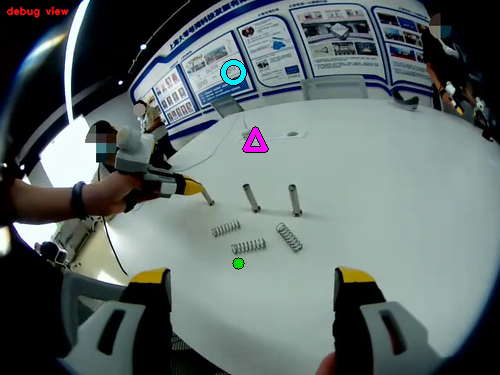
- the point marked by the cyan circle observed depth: 191cm
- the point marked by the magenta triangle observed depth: 58cm
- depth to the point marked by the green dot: 23cm
